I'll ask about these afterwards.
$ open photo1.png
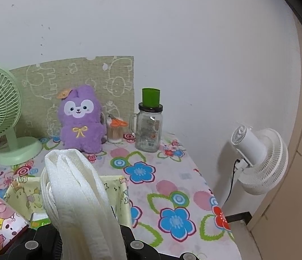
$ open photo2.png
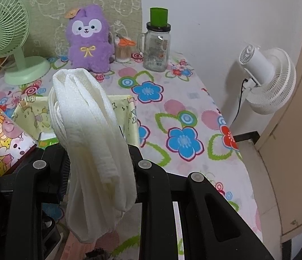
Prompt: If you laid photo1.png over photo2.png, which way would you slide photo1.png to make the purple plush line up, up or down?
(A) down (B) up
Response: B

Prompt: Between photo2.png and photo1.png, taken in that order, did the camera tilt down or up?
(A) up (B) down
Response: A

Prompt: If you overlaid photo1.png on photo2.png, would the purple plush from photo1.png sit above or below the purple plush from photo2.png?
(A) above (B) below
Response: B

